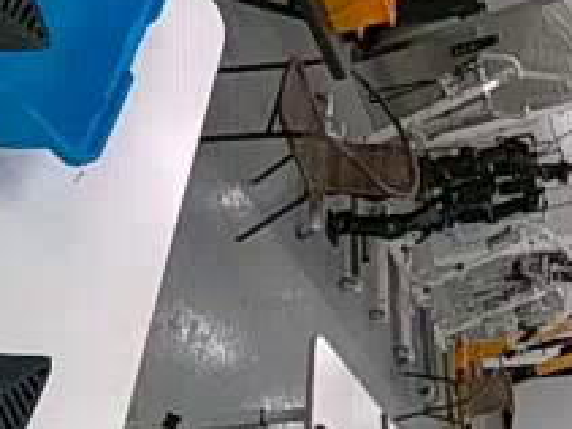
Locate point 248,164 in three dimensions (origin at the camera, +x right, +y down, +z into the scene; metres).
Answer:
(-0.179, -0.233, 2.707)

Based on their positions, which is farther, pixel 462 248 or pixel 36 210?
pixel 462 248

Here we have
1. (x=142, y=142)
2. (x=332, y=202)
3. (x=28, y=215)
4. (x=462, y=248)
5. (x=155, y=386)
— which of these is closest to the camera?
(x=28, y=215)

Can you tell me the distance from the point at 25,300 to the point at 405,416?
4.17 metres

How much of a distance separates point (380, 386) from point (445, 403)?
1.46 metres

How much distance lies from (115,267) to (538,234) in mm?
4790

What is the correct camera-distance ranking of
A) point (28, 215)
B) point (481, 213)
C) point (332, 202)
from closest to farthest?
1. point (28, 215)
2. point (481, 213)
3. point (332, 202)

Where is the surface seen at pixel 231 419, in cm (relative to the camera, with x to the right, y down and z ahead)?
(-11.4, 42.5, 122.7)

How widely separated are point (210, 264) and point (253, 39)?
1.28m

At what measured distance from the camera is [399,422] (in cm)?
411.9

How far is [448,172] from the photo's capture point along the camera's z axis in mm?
3141

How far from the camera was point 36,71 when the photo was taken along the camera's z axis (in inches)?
18.56

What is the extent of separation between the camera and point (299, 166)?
2082mm

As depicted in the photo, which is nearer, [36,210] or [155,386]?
[36,210]

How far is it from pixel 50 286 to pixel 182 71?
0.36 m

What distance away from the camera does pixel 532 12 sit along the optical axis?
15.684 ft

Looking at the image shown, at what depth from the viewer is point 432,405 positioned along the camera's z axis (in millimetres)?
4996

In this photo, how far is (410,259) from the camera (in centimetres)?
499.3

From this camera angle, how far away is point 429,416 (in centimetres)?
469.3

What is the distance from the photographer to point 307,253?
3.15 m

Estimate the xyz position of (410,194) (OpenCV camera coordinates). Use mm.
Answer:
(449, -75, 2164)

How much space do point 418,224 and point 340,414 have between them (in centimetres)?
233.1

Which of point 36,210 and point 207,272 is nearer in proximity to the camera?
point 36,210
